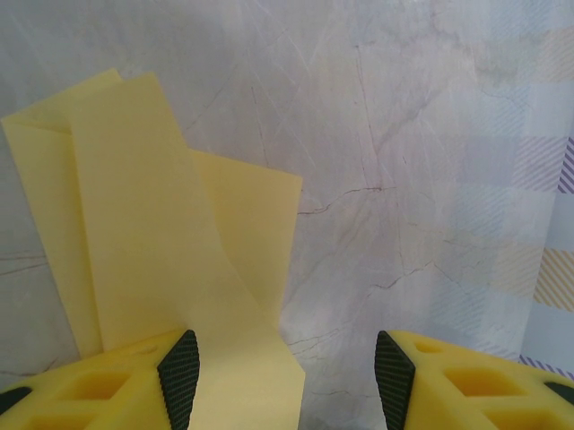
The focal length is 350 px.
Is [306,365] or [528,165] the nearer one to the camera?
[306,365]

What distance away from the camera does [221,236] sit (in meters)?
0.10

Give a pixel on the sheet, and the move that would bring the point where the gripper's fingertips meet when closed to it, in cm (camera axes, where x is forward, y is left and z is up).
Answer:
(153,225), offset (-1.0, 3.1, 3.3)

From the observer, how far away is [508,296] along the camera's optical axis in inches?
14.86

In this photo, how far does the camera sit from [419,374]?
6.6cm

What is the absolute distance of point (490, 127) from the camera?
24.3 cm

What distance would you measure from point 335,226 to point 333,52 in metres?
0.06

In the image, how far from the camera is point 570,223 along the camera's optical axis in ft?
1.70

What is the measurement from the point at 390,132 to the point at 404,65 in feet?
0.10

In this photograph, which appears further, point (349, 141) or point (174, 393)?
point (349, 141)

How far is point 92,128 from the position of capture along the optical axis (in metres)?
0.07

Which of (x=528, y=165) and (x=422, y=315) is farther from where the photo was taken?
(x=528, y=165)

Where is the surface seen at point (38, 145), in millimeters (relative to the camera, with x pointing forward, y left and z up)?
(65, 45, 13)

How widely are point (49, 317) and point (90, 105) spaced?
4.4 centimetres

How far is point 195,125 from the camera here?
0.284 ft

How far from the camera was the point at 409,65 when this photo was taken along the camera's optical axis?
0.15 metres

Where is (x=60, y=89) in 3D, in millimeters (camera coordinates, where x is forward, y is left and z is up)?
(66, 42, 24)
